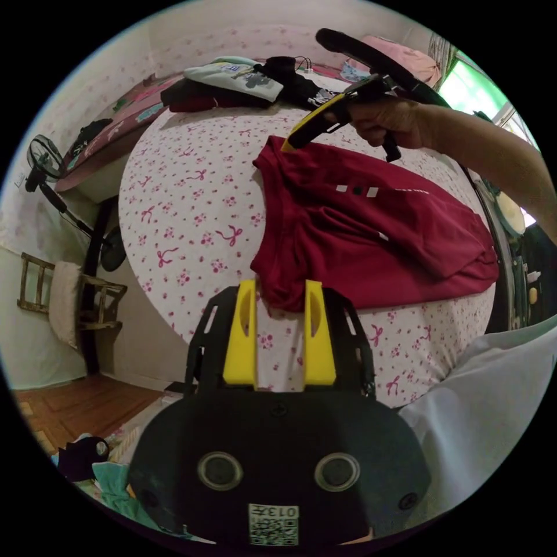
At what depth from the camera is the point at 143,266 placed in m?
0.161

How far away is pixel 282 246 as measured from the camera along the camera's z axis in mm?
171

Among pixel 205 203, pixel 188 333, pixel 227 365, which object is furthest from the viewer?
pixel 205 203

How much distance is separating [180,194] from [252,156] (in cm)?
11.9

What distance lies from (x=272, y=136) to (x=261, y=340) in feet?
0.942

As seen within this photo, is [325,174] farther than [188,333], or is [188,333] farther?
[325,174]

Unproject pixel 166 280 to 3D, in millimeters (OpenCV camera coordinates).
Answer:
(-133, -2, 162)

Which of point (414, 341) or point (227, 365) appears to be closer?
point (227, 365)

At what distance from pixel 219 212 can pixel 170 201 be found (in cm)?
8.3

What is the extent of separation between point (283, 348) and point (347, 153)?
11.95 inches

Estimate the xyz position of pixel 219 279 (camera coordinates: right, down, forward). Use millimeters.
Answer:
(-66, -2, 167)

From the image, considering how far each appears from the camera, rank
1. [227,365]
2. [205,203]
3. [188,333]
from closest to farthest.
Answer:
[227,365] → [188,333] → [205,203]

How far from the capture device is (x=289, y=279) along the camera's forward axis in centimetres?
16.4

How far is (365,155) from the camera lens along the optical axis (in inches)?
8.37

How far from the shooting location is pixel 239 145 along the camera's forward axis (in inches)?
8.16

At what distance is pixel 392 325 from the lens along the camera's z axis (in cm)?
17.4

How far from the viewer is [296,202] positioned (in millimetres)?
185

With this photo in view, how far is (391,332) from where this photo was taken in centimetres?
17.2

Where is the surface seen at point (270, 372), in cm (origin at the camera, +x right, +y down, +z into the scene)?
(-1.2, 9.4, 15.5)

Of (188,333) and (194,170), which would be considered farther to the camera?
(194,170)

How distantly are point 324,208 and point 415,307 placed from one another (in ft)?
0.604

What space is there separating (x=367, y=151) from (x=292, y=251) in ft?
0.929

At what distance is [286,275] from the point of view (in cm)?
16.5
